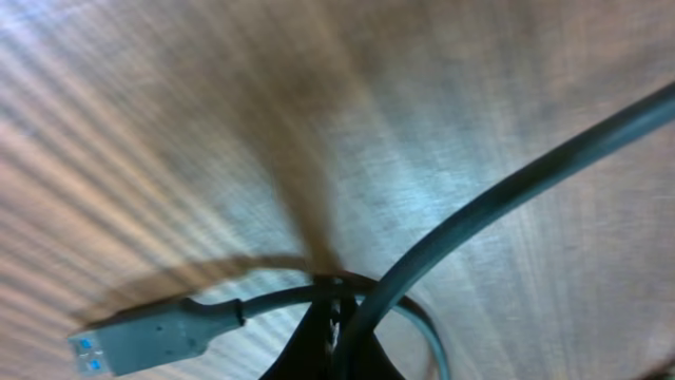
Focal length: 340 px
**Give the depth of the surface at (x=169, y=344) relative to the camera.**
around 9.0 cm

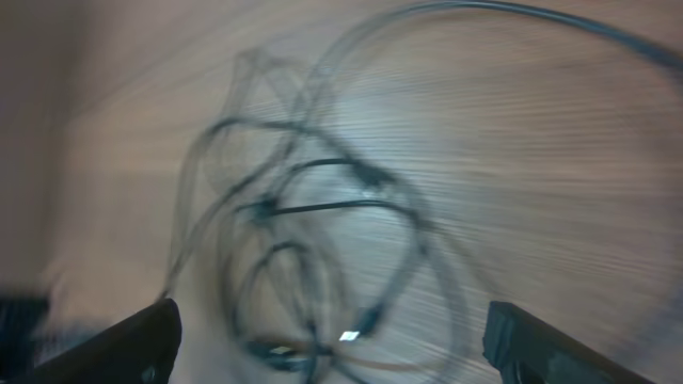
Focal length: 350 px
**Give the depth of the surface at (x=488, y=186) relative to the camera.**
around 16.5 cm

